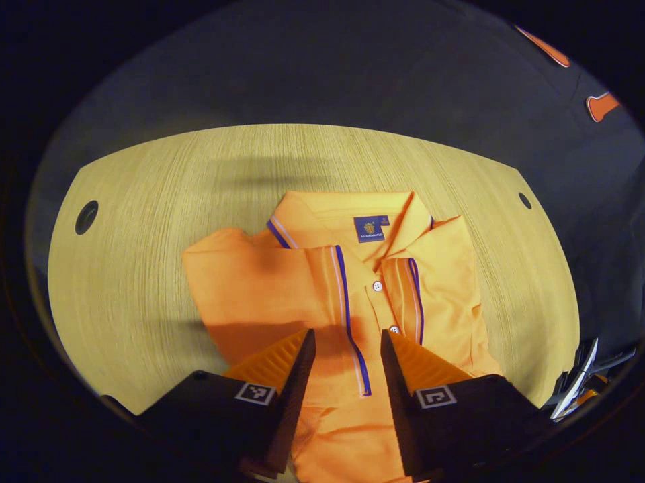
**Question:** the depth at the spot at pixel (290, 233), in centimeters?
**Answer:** 19.0

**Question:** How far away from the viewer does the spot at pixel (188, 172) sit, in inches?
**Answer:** 8.2

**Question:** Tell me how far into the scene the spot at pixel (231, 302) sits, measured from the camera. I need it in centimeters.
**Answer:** 15.1

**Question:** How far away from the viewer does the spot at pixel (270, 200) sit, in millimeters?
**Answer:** 210

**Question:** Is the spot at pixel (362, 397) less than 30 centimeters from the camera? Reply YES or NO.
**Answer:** YES.

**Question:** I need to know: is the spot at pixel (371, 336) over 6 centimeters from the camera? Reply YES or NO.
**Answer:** YES.

